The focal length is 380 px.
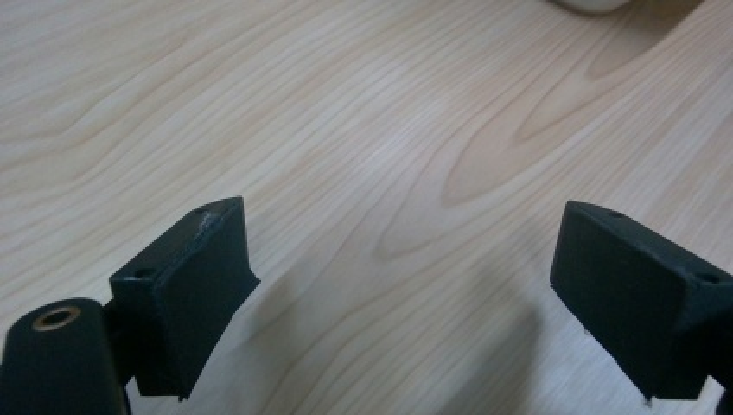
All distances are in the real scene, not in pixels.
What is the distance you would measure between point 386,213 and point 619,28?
0.143 meters

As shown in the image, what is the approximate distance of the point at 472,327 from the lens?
0.334 feet

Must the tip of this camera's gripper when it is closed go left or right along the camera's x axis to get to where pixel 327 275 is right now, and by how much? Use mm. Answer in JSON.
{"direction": "left", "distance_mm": 22}

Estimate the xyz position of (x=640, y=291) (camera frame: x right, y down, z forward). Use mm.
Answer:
(46, 14, 62)

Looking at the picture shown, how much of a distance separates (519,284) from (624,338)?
4.2 cm

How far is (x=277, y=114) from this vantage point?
0.464ft

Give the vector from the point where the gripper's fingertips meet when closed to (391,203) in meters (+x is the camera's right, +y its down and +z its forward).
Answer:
(-0.002, -0.008, 0.009)

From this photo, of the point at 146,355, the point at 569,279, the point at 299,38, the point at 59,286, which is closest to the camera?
the point at 146,355

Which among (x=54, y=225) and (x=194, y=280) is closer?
(x=194, y=280)

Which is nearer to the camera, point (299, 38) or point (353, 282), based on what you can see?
point (353, 282)

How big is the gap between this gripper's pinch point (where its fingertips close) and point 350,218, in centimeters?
1.7

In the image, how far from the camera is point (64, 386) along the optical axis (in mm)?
44

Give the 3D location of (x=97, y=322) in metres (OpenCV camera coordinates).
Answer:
(-0.039, 0.017, 0.054)

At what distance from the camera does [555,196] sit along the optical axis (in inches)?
4.83

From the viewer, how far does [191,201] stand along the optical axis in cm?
12.3

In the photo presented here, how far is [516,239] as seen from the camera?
115 mm

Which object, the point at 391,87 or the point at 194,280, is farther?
the point at 391,87

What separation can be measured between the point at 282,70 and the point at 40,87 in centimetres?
9.8

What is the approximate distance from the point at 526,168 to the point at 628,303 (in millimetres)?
71

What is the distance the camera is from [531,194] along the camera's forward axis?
0.123 meters

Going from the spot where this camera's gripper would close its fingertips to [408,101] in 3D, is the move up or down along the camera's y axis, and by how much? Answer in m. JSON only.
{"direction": "up", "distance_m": 0.048}

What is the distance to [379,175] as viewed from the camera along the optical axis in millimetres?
127

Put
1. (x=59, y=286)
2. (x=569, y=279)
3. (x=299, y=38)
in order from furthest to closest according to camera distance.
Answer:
(x=299, y=38), (x=59, y=286), (x=569, y=279)

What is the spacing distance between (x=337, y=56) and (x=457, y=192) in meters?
0.080

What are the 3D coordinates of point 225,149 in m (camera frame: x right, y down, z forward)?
(-0.050, -0.020, 0.133)

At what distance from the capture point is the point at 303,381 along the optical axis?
96mm

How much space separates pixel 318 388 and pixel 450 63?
131 mm
